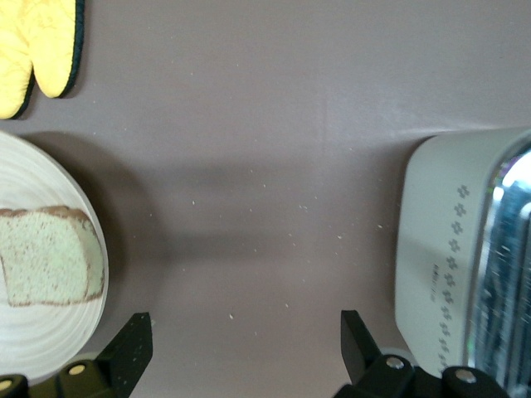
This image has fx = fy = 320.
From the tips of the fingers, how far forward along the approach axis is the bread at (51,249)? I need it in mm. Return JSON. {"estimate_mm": 215}
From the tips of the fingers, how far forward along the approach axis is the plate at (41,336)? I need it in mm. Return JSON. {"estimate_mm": 252}
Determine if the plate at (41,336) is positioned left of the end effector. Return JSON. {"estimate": true}
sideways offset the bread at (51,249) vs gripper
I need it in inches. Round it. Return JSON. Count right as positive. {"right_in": -10}
